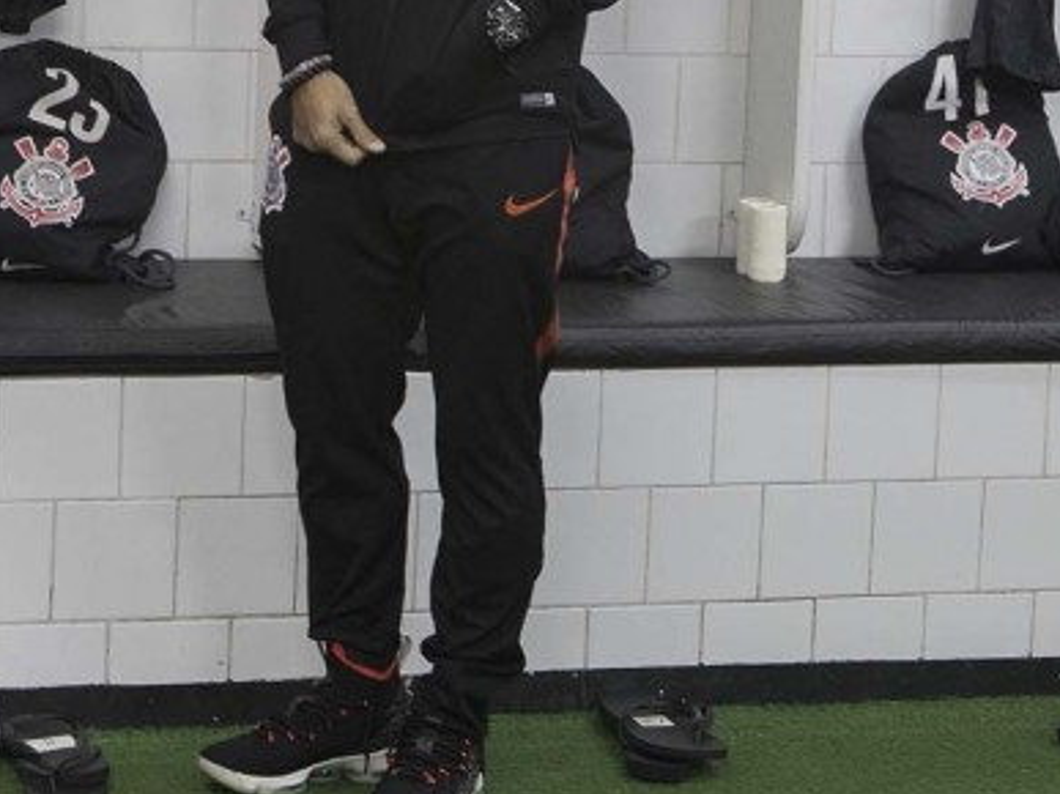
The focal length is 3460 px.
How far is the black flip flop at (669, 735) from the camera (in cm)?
424.2
